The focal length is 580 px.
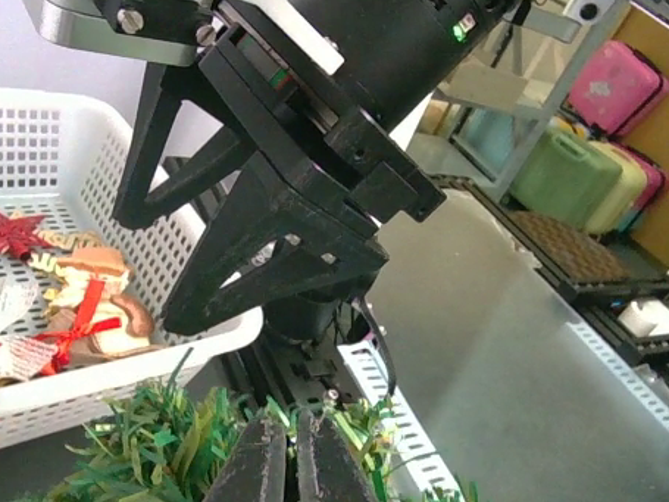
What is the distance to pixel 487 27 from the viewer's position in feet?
0.588

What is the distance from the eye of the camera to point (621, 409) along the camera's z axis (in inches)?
26.65

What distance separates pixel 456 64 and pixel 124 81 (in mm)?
562

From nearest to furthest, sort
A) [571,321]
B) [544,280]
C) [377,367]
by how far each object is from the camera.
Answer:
[377,367] < [571,321] < [544,280]

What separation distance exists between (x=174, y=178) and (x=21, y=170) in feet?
1.316

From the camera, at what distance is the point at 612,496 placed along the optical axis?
1.834 feet

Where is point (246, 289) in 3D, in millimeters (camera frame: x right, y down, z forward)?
(-31, 13, 200)

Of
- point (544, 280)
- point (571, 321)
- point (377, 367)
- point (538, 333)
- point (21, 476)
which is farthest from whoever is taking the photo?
point (544, 280)

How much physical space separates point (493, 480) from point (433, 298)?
0.245 m

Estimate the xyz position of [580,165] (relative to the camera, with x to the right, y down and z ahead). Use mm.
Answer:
(1156, -403, 2810)

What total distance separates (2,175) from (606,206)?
9.579ft

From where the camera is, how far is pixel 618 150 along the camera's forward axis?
307.5 centimetres

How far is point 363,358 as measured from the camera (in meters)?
0.574

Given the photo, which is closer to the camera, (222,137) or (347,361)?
(222,137)

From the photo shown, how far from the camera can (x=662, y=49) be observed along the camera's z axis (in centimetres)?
307.2

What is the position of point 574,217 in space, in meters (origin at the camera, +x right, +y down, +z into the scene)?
(1.164, -0.165, 2.900)

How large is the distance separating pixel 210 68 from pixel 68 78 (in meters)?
0.526

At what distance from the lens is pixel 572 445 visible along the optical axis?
59.5cm

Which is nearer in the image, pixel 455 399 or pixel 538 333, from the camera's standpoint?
pixel 455 399

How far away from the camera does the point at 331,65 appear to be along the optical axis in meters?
0.162

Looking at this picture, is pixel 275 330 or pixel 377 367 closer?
pixel 275 330

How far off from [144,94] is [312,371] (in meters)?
0.353

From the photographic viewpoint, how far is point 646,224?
316.4 cm
